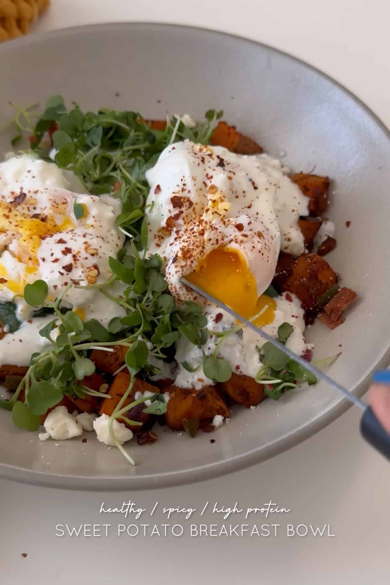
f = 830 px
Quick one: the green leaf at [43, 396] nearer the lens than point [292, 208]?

yes

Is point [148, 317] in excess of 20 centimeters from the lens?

yes

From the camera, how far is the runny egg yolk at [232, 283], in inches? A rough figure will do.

The runny egg yolk at [232, 283] sits about 12 inches away.

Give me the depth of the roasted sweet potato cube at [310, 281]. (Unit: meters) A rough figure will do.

Close to 0.32 meters.

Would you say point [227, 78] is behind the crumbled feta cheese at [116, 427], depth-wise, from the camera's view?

yes

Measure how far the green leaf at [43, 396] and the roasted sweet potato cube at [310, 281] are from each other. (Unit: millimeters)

It's about 112 millimeters.

